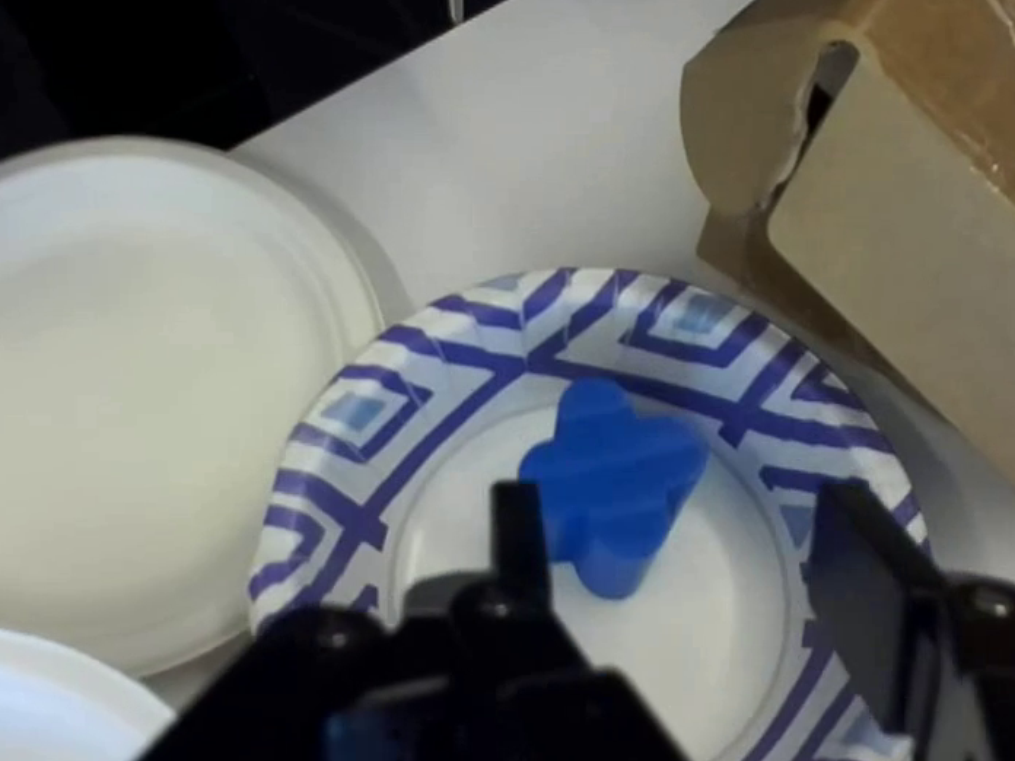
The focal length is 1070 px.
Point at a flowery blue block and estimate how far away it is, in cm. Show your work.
Location: (613, 484)
Edge pixels: (533, 446), (671, 525)
Span in pixels = sqrt((671 - 533)^2 + (525 - 446)^2) = 159 px
Actual span: about 3.5 cm
Distance from the camera = focal length * actual span / span in pixels = 1070 * 3.5 / 159 = 23.6 cm
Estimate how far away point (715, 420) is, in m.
0.266
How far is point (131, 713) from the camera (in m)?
0.202
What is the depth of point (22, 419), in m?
0.285
